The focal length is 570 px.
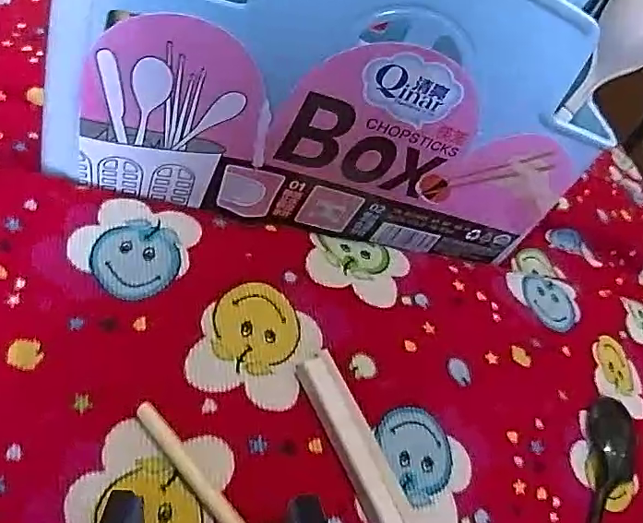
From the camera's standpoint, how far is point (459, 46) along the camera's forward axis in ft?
0.48

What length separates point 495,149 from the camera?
0.18m

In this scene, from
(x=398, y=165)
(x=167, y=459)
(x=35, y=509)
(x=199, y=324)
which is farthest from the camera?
(x=398, y=165)

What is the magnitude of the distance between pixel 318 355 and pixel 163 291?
47mm

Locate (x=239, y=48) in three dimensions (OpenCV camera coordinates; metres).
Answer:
(-0.019, -0.056, 0.139)

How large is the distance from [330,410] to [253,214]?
0.233 feet

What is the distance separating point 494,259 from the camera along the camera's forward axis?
9.11 inches

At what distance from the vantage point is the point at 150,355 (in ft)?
0.46

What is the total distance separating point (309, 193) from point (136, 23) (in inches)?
3.06

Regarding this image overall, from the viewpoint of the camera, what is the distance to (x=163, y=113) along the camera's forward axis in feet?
0.50

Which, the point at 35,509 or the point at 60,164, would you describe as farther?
the point at 60,164

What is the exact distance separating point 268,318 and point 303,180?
0.153ft

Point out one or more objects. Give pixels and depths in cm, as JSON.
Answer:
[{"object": "chopsticks", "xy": [215, 510], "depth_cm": 12.0}]

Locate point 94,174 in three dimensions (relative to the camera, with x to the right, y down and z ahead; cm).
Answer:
(-7.0, -2.9, 16.9)

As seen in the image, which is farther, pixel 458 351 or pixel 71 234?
pixel 458 351

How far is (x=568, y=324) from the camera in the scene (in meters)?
0.22

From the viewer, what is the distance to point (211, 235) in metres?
0.17

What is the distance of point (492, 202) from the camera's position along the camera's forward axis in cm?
20.0
